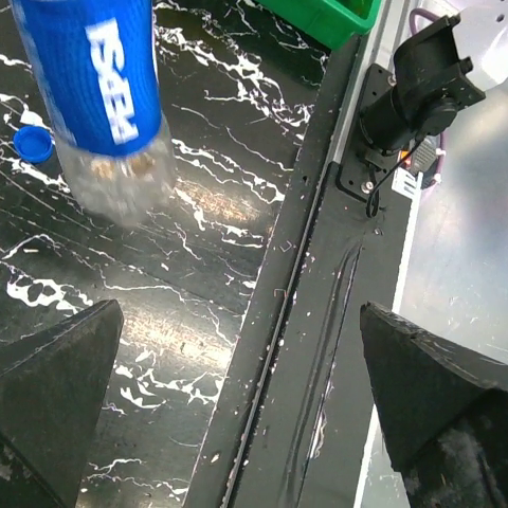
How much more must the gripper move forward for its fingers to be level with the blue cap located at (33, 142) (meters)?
Still 0.233 meters.
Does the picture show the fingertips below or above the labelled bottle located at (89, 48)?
In the picture, the fingertips are below the labelled bottle located at (89, 48).
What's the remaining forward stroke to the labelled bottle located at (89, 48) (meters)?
It's 0.073 meters.
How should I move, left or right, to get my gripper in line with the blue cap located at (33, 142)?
Left, as far as I can tell.
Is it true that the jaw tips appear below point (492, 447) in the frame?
No.
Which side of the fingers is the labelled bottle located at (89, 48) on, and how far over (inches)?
2.2 inches left, approximately.
